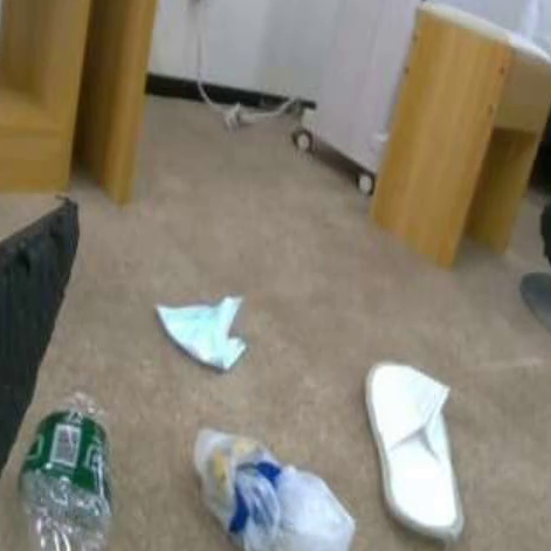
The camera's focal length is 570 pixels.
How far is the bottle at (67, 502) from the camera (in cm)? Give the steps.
Real size ≈ 6.8 cm
Edges: (23, 505), (110, 500)
Apparent size = √((110 − 23)² + (505 − 500)²) = 87 px
Depth = focal length × real size ÷ apparent size = 570 × 6.8 ÷ 87 = 44.6 cm
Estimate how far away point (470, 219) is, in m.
1.55
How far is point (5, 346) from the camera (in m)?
0.09
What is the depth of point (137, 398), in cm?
64.5
